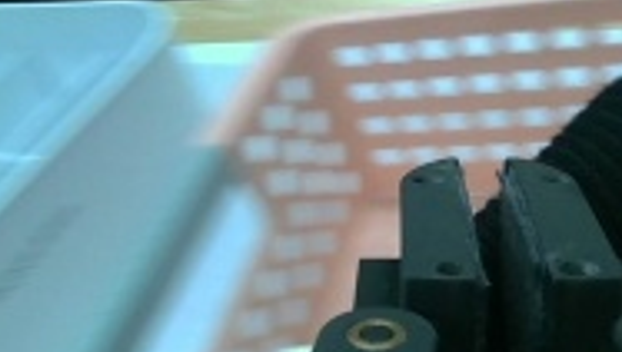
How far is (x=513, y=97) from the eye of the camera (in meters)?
0.242

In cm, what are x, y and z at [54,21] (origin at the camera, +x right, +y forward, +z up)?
(-12.2, 37.5, 7.5)

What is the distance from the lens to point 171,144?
0.313m

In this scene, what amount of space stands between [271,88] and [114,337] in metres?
0.098

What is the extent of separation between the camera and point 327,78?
26.4 cm

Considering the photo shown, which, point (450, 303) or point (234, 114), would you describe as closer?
point (450, 303)

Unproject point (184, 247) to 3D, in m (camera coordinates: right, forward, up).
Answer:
(-0.033, 0.205, -0.020)

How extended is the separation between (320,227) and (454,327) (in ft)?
0.589

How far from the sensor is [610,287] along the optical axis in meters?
0.076

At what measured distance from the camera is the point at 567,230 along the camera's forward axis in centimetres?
8.6

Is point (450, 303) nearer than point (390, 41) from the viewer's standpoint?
Yes

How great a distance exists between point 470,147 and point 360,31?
5.9 centimetres

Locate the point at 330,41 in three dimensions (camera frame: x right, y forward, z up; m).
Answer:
(0.008, 0.256, 0.047)

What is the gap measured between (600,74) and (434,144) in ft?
0.225

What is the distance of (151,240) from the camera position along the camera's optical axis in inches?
7.79

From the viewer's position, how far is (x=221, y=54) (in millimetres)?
447

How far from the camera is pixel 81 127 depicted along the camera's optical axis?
27.3cm

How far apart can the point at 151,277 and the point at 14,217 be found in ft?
0.273

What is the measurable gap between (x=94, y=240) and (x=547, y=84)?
175 mm

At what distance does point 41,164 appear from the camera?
0.261 metres
